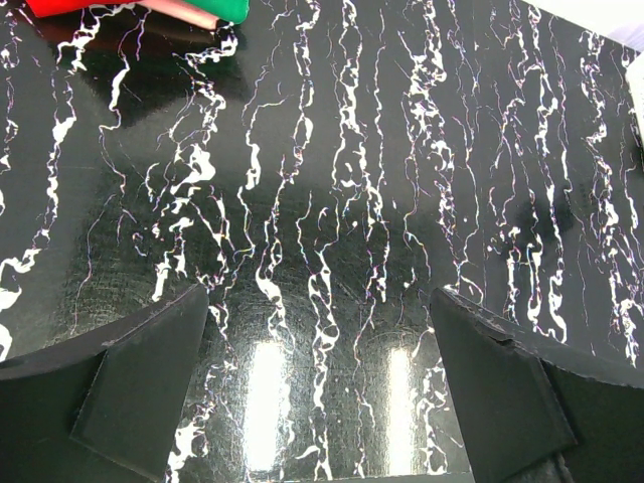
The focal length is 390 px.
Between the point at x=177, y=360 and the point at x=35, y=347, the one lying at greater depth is the point at x=35, y=347.
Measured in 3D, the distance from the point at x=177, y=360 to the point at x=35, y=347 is 26.9 centimetres.
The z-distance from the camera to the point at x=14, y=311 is 31.1 centimetres.
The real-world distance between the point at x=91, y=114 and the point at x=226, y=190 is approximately 14.3 centimetres.
